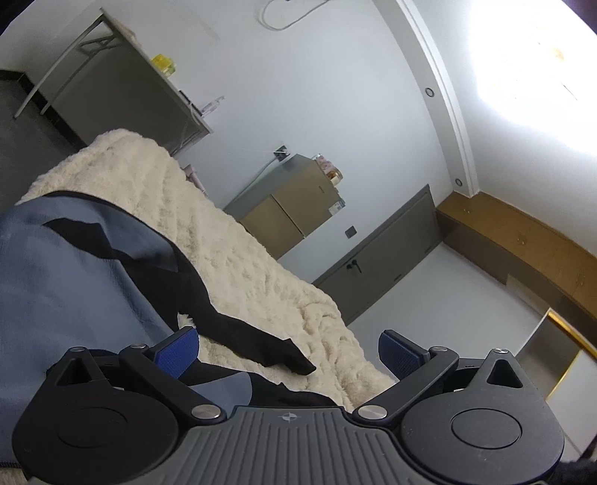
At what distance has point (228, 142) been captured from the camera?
172.8cm

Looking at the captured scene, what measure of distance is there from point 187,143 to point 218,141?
0.322 metres

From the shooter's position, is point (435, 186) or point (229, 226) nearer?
point (229, 226)

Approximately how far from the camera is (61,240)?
21.1 centimetres

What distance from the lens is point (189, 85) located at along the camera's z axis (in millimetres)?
1440

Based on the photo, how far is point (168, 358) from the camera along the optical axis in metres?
0.101

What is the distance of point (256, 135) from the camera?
1764mm

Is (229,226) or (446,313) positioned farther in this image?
(446,313)

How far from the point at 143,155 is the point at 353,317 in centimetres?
280.0

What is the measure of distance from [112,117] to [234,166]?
94.6 cm

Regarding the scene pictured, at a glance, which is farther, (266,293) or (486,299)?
(486,299)

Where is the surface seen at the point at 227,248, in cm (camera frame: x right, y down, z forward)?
(-17.1, -5.1, 78.1)

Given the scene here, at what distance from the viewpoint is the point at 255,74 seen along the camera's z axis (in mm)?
1539

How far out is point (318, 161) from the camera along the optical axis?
1713 millimetres

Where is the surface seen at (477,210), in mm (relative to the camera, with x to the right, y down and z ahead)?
(1932, -563, 2344)

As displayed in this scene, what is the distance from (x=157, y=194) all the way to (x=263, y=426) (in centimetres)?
64.1

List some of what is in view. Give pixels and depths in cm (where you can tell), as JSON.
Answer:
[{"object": "metal-frame table", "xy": [144, 61]}, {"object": "blue-grey garment", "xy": [63, 283], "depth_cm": 18.6}, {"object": "grey double door", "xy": [380, 257], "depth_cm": 275.5}, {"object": "cream fleece blanket", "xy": [239, 268], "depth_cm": 74.2}, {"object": "tan cabinet", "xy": [294, 202], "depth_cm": 169.4}]

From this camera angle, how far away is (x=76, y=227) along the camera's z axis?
240mm
